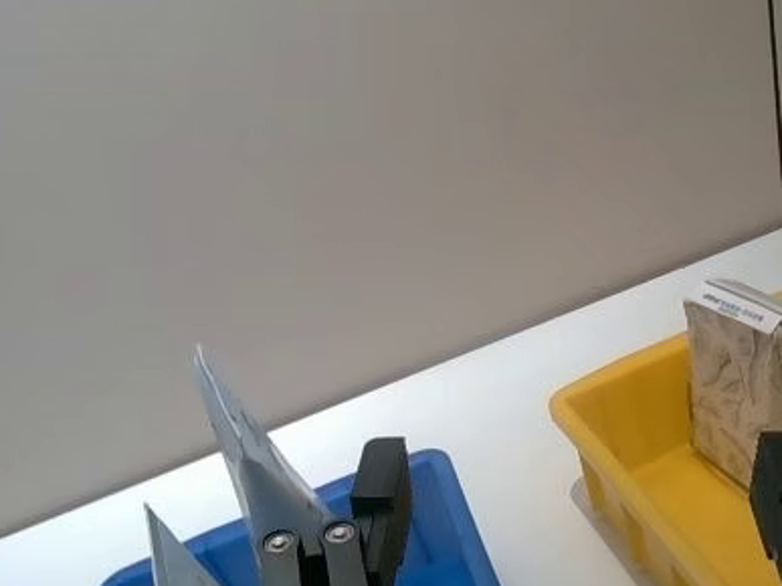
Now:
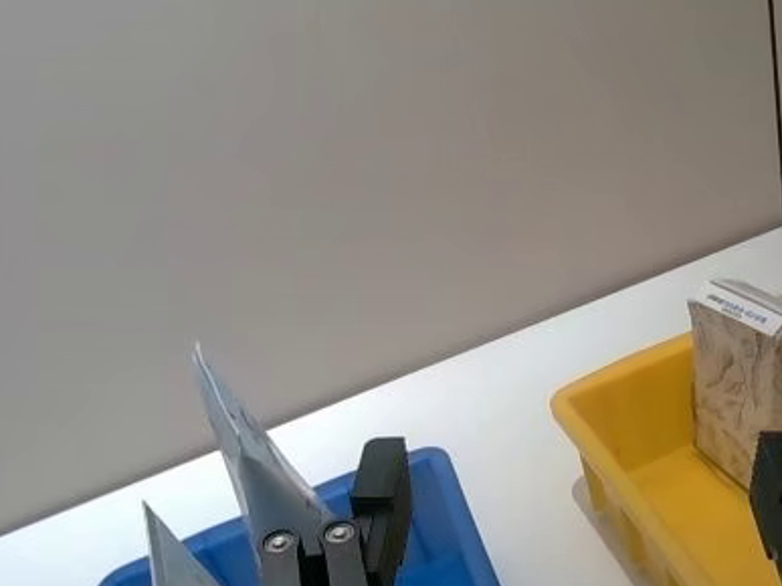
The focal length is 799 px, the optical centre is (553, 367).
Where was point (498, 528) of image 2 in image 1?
[497, 528]
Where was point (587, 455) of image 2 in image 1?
[586, 455]
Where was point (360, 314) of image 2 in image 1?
[360, 315]
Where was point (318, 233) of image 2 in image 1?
[318, 235]
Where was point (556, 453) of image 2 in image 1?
[555, 453]
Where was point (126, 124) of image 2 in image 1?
[126, 127]
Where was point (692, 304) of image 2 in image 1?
[687, 303]
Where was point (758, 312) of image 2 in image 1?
[755, 310]
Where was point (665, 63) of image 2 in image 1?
[664, 64]
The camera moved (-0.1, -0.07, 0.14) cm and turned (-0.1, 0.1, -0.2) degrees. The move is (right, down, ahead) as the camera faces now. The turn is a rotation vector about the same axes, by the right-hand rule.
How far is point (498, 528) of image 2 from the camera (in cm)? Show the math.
Same point in image 1: (497, 528)
Lens distortion: small
Corrected for the turn = (497, 528) rotated by (0.1, -0.1, 0.2) degrees = (495, 526)
Disparity in x = 495 − 498 = -3 px, too small to triangulate
Estimated depth ≈ 46.2 cm
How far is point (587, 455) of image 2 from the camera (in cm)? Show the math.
Same point in image 1: (586, 455)
Lens distortion: small
Corrected for the turn = (586, 455) rotated by (0.1, -0.1, 0.2) degrees = (584, 454)
Disparity in x = 584 − 587 = -3 px, too small to triangulate
Estimated depth ≈ 39.8 cm
